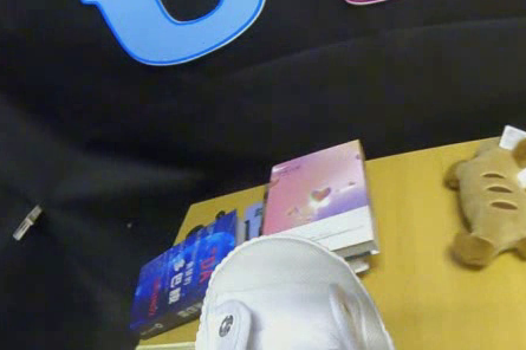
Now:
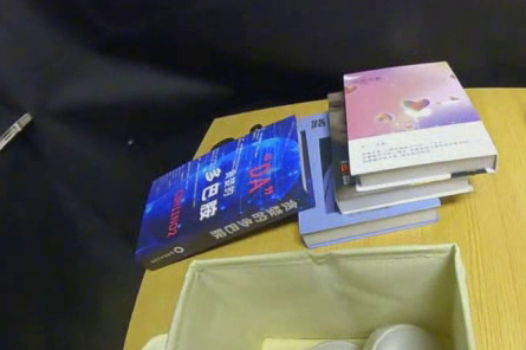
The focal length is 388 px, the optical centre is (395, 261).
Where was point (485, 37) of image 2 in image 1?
[405, 100]
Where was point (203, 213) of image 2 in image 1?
[171, 298]
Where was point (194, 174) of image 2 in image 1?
[167, 263]
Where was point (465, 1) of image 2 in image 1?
[375, 72]
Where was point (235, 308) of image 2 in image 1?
out of view
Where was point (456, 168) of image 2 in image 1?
[342, 254]
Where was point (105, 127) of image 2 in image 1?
[105, 213]
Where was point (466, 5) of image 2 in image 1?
[377, 75]
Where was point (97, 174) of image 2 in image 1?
[105, 252]
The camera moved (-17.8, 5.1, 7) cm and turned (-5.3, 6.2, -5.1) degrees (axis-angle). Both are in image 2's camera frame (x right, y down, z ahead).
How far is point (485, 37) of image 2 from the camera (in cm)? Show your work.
In image 1: (405, 100)
Lens distortion: too large to triangulate
Depth by eye ≈ 56.4 cm
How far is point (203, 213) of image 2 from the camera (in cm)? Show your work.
In image 1: (171, 298)
Lens distortion: too large to triangulate
Depth by eye ≈ 43.1 cm
